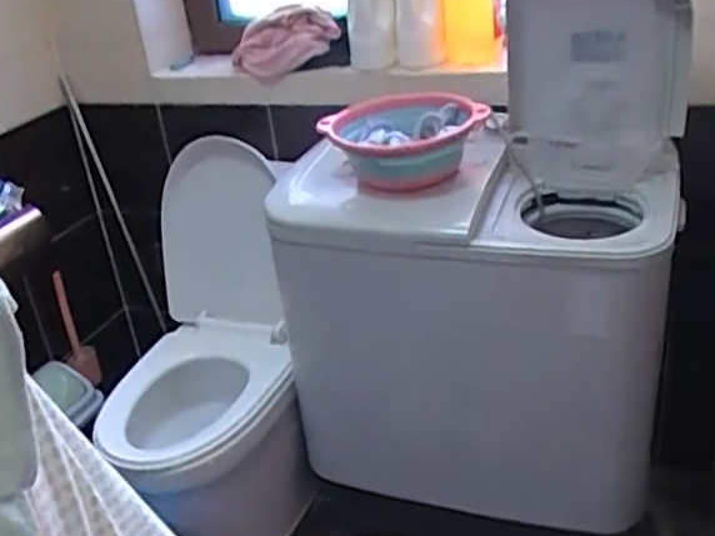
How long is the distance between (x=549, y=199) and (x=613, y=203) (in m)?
0.128

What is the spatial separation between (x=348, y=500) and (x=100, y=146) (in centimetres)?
110.0

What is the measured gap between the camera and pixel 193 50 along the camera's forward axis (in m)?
2.070

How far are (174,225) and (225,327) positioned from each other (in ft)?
0.978

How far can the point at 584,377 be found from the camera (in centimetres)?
167.7

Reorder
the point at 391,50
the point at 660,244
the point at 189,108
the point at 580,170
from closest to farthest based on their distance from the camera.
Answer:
the point at 660,244
the point at 580,170
the point at 391,50
the point at 189,108

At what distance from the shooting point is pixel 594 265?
1.336m

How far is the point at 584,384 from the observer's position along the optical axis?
5.566ft

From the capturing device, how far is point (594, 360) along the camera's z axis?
1608mm

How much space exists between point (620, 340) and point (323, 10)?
1.021 metres

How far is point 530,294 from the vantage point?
1.523 meters

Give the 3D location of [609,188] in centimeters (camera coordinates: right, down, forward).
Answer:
(49.5, -15.7, 156.4)

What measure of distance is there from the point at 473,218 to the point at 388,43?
536 mm

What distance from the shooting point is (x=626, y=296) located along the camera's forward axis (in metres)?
1.379

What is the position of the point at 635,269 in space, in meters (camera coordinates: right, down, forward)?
(0.456, 0.002, 1.305)

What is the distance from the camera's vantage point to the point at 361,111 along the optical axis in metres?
1.679

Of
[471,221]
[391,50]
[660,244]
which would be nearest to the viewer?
[660,244]

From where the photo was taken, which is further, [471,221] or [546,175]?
[546,175]

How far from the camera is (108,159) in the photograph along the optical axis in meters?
2.105

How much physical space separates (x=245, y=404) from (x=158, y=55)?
0.899m

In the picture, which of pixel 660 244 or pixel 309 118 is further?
pixel 309 118

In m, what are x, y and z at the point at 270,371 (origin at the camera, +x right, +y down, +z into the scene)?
(-0.196, 0.235, 1.813)

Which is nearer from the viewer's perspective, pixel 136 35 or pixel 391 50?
pixel 391 50
